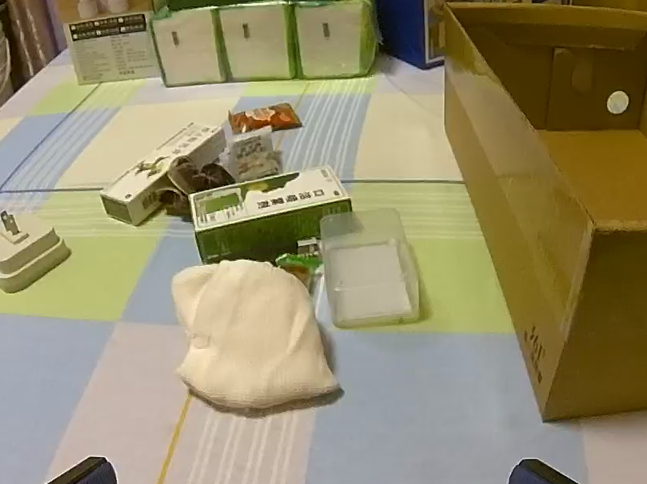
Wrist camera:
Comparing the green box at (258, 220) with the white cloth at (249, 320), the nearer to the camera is the white cloth.
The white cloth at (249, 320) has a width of 7.3 cm.
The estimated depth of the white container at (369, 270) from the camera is 40.6 cm.
